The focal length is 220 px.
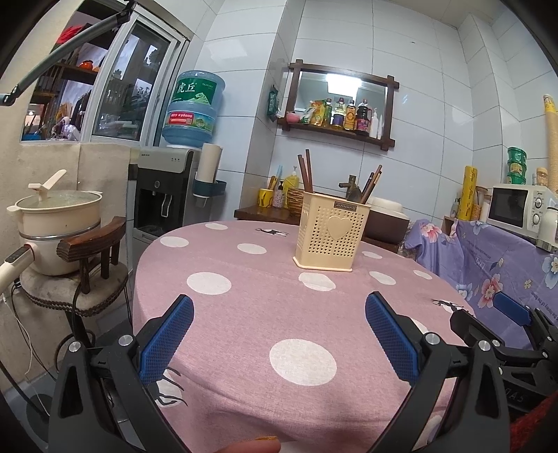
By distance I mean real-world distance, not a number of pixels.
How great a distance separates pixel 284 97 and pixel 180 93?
75.8cm

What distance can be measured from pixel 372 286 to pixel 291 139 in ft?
3.885

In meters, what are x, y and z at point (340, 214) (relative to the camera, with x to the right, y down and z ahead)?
(0.124, -0.040, 0.418)

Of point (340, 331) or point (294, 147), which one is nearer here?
point (340, 331)

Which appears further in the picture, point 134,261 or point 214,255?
point 134,261

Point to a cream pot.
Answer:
[56,223]

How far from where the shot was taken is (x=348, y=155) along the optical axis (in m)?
1.262

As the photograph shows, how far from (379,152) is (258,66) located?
0.908 meters

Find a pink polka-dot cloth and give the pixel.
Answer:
(244, 314)

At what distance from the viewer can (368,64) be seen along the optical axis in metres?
1.070

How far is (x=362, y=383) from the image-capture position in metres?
0.161

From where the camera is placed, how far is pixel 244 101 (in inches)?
37.32

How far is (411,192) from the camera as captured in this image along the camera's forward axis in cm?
121.0

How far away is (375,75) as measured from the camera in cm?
108.1

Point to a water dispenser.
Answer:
(164, 195)

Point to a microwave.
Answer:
[520, 209]

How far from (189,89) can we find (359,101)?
1.063 meters

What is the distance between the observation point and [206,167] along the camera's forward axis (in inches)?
32.79

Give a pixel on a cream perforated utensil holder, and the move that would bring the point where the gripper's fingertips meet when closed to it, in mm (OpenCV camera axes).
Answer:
(331,232), offset (107, -38, 297)

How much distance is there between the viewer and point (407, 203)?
1.231 m

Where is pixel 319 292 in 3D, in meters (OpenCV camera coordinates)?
(0.067, 0.098, 0.347)

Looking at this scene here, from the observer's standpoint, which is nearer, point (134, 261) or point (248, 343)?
point (248, 343)
